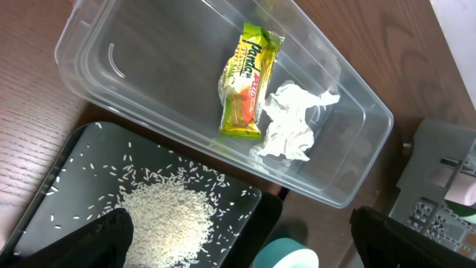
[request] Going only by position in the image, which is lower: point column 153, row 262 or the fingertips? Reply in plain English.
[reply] Point column 153, row 262 is lower in the image.
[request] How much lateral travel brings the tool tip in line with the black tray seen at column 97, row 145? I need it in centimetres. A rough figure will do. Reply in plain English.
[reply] The lateral shift required before the jaws line up with the black tray is 14 cm left.
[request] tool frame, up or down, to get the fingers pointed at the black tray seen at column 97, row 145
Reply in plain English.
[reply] For pointing at the black tray seen at column 97, row 145, the required vertical shift in the gripper's own frame is down.
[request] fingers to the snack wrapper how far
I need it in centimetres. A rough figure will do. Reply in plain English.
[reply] Straight-line range from the fingertips to the snack wrapper: 18 cm.
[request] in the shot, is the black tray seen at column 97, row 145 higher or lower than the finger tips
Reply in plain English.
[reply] The black tray seen at column 97, row 145 is higher in the shot.
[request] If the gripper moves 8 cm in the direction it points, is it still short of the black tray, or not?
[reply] yes
